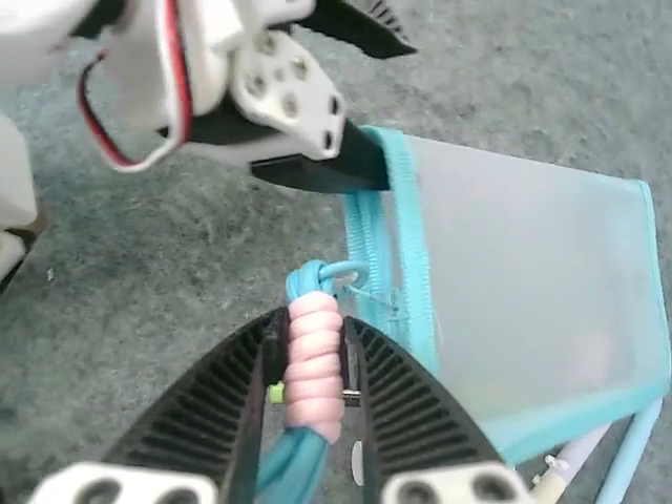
Find the distance between the point at (308, 171) and the camera.
About 139 millimetres.
The point at (202, 59) is how far from the point at (87, 209)?
About 161 millimetres.
what is distance between the point at (314, 117) and the point at (308, 171)
About 20 millimetres.
Which has the larger distance to the camera, the point at (205, 396) or the point at (87, 209)?
The point at (87, 209).
Which has more distance from the camera: the point at (138, 180) or the point at (202, 59)?
The point at (138, 180).
I'd like the distance from the camera to the point at (243, 479).
About 85 millimetres.
Can you tell if the point at (314, 117) is more than 200 millimetres away from the camera? Write 1 for yes and 0 for no.
0
